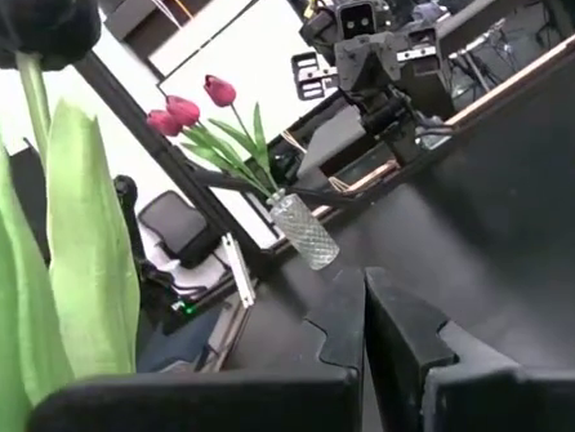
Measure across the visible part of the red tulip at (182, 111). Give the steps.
Physical size ~ 4.0 cm
Opposite edges: (166, 105), (197, 118)
Apparent size = sqrt((197 - 166)**2 + (118 - 105)**2) = 34 px
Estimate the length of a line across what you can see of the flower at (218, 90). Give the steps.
Physical size ~ 4.8 cm
Opposite edges: (205, 76), (232, 104)
Apparent size = sqrt((232 - 205)**2 + (104 - 76)**2) = 39 px
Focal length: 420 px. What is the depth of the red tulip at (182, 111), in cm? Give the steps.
Depth = focal length * physical size / apparent size = 420 * 4.0 / 34 = 49.4 cm
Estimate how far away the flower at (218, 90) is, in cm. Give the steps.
Depth = focal length * physical size / apparent size = 420 * 4.8 / 39 = 51.7 cm
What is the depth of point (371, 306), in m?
0.083
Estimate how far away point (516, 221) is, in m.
0.429
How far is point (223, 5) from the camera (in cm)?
346.1
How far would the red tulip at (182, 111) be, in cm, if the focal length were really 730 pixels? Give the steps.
Depth = focal length * physical size / apparent size = 730 * 4.0 / 34 = 85.9 cm
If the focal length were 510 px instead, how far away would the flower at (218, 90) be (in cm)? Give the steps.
Depth = focal length * physical size / apparent size = 510 * 4.8 / 39 = 62.8 cm
